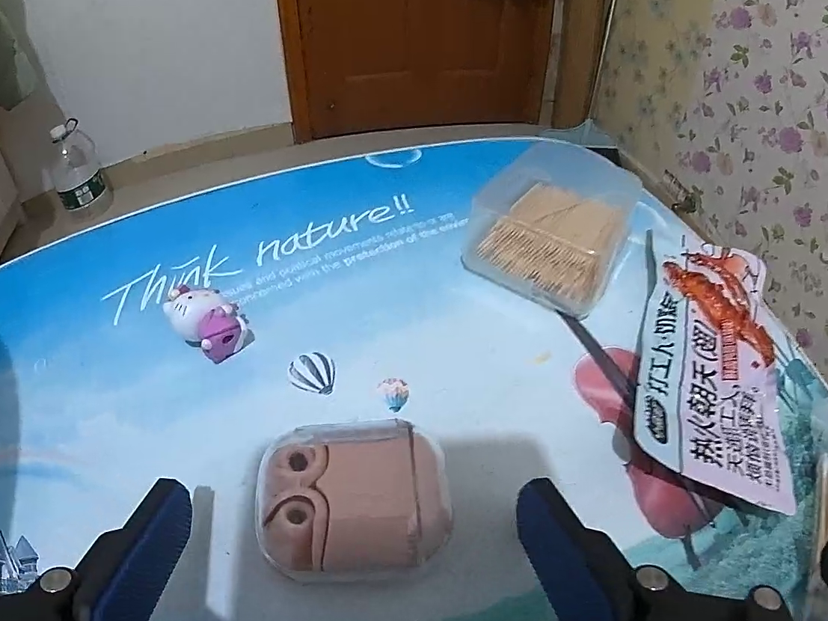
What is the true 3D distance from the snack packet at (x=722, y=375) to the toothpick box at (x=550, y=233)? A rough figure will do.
approximately 100 millimetres
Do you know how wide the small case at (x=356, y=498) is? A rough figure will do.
approximately 47 millimetres
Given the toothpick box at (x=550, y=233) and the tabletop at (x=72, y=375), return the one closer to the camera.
the tabletop
